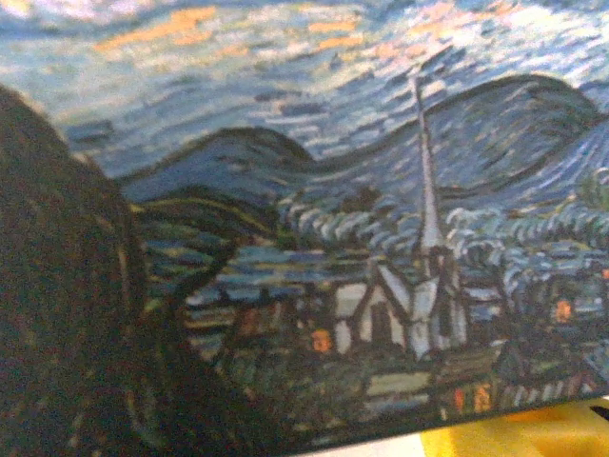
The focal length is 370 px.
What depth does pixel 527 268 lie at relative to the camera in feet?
0.167

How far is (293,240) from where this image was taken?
43 mm

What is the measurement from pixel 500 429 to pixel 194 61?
2.63 inches

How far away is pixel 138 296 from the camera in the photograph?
3.9 centimetres

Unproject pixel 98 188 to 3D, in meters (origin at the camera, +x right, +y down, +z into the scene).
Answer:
(-0.021, -0.004, 0.038)

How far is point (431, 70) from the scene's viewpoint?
48 mm

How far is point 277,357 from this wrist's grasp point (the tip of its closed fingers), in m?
0.055

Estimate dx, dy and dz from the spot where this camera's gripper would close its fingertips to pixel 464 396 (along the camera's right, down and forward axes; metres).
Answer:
(0.021, -0.014, -0.045)

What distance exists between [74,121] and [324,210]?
0.092 feet

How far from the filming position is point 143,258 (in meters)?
0.039

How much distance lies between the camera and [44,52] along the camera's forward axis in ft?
0.122

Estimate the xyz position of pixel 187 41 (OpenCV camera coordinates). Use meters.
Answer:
(-0.012, -0.021, 0.041)

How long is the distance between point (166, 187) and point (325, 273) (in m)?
0.020

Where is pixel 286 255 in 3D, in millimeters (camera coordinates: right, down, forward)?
(-1, 3, 43)

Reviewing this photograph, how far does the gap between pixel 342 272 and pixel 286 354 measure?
1.1 centimetres

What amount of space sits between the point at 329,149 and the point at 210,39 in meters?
0.018

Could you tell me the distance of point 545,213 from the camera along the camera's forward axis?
0.052m

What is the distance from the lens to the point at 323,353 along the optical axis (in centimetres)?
4.3

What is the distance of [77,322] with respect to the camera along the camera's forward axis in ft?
0.122

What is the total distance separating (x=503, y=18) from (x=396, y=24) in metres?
0.017

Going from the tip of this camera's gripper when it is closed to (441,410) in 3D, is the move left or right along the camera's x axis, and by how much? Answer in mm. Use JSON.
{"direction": "right", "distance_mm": 17}
